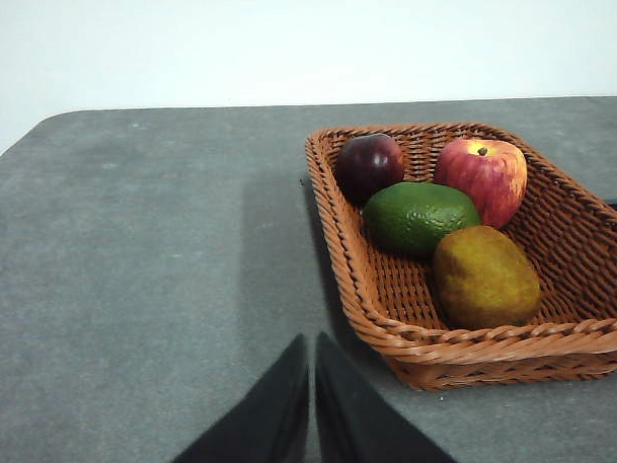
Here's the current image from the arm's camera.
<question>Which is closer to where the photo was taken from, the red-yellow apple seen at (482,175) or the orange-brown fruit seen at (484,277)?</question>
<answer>The orange-brown fruit</answer>
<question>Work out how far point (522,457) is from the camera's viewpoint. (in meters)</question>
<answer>0.223 m</answer>
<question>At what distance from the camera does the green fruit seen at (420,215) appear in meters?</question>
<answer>0.314 m</answer>
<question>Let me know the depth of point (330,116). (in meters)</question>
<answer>0.672 m</answer>
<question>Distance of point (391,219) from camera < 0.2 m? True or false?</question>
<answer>False</answer>
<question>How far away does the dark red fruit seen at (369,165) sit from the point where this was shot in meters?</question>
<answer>0.381 m</answer>
